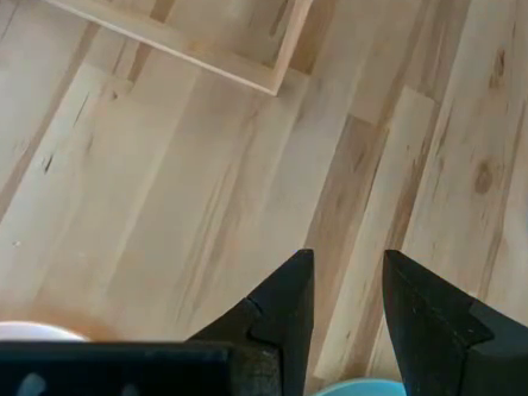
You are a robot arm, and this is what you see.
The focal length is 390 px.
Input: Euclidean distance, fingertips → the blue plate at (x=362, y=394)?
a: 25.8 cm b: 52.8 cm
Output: a
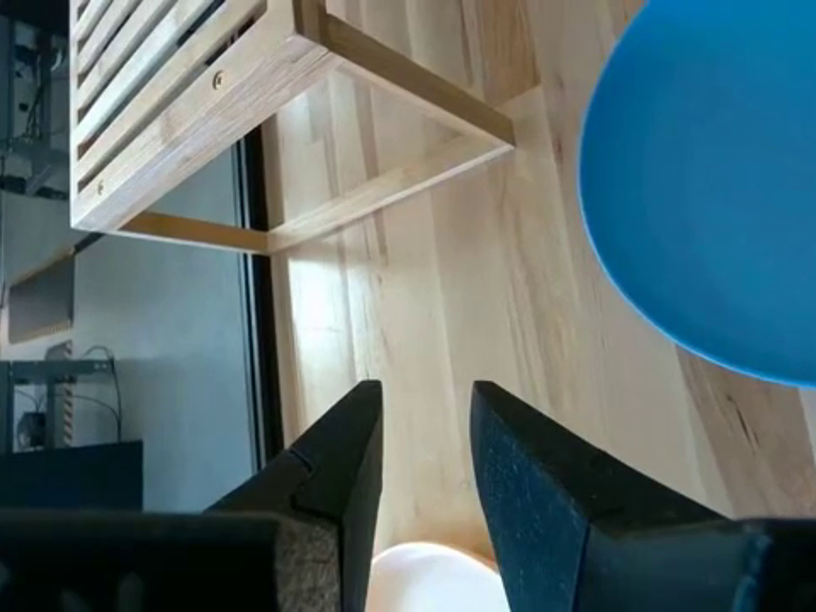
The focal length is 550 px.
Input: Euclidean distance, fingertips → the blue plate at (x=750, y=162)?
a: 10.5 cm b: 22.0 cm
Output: b
